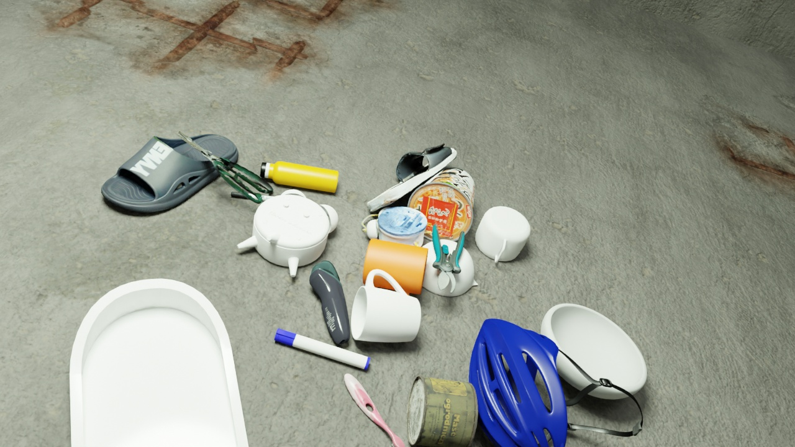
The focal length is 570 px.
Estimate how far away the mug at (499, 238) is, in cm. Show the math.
Opposite edges: (517, 210), (487, 256)
Real size across the view ≈ 10.4 cm
Size in the image = √((517 - 487)² + (256 - 210)²) = 55 px
Depth = focal length × real size / size in the image = 570 × 10.4 / 55 = 107.8 cm
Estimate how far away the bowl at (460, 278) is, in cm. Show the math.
Opposite edges: (449, 240), (449, 297)
Real size across the view ≈ 10.1 cm
Size in the image = 297 - 240 = 57 px
Depth = focal length × real size / size in the image = 570 × 10.1 / 57 = 101.0 cm
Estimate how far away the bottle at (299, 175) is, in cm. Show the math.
Opposite edges: (260, 169), (337, 182)
Real size across the view ≈ 14.9 cm
Size in the image = √((337 - 260)² + (182 - 169)²) = 78 px
Depth = focal length × real size / size in the image = 570 × 14.9 / 78 = 108.9 cm
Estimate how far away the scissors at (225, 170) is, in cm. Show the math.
Opposite edges: (179, 132), (265, 200)
Real size across the view ≈ 19.5 cm
Size in the image = √((265 - 179)² + (200 - 132)²) = 110 px
Depth = focal length × real size / size in the image = 570 × 19.5 / 110 = 101.0 cm
